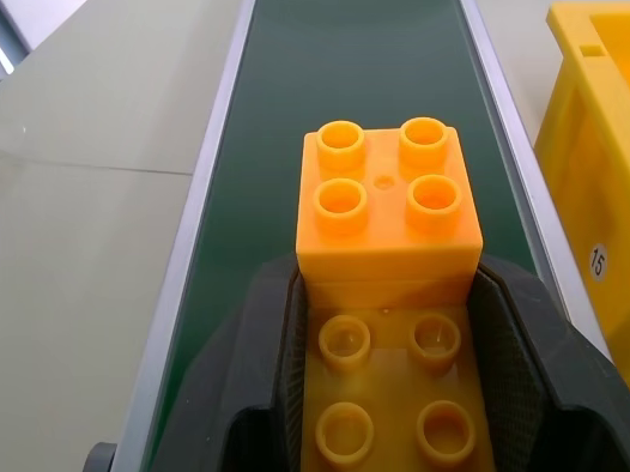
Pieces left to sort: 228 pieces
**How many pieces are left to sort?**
228 pieces

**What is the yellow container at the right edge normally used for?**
It is used for storing or carrying items.

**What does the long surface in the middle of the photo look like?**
A dark green conveyor belt

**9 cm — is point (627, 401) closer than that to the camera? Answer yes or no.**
Yes.

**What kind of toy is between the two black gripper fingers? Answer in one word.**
Blocks

